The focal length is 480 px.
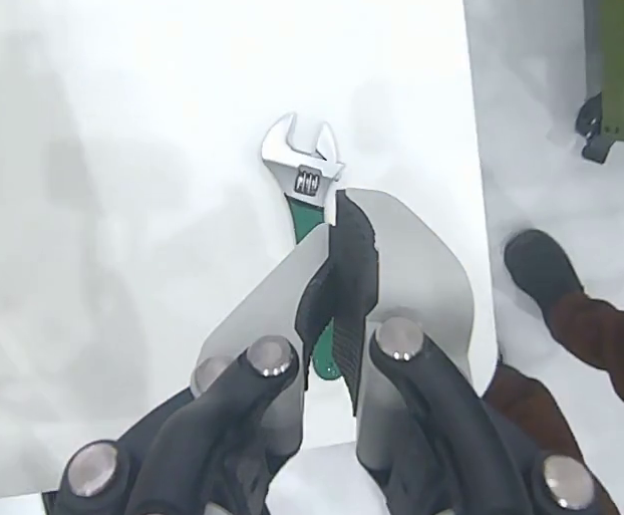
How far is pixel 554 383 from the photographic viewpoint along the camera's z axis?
1027 millimetres

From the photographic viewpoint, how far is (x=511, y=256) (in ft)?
3.111

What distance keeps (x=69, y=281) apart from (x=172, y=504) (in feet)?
0.828

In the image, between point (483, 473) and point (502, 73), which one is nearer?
point (483, 473)

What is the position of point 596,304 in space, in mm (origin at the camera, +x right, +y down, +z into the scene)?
(503, 87, 830)

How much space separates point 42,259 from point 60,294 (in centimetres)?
2.3

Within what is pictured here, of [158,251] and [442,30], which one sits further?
[158,251]

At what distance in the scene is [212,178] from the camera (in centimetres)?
26.5

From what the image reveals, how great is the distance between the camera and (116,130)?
0.257 meters

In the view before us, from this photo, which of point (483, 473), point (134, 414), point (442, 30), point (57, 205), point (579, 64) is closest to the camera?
point (483, 473)

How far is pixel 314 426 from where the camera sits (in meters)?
0.311

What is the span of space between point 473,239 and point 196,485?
9.15 inches

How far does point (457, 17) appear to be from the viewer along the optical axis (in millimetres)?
234

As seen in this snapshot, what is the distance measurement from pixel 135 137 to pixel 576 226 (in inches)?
36.46

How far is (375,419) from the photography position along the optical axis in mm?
89

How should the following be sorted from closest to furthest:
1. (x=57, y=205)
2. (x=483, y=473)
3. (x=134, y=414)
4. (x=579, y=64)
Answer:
(x=483, y=473)
(x=57, y=205)
(x=134, y=414)
(x=579, y=64)

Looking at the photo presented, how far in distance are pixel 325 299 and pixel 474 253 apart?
18.4 cm

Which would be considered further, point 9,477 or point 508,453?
point 9,477

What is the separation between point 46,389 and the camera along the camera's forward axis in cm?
30.8

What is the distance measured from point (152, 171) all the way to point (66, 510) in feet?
0.712

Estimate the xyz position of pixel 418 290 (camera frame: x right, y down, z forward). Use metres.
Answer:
(0.021, 0.007, 0.098)

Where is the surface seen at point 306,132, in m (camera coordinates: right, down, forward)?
(-0.005, -0.067, 0.255)

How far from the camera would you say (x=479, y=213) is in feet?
0.876
